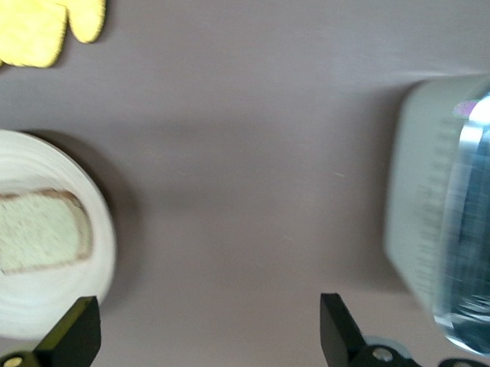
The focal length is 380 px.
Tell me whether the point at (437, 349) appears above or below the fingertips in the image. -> The point at (437, 349) appears below the fingertips in the image.
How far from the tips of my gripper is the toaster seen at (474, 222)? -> It's 24.8 cm.
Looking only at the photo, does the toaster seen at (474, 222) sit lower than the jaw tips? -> No.
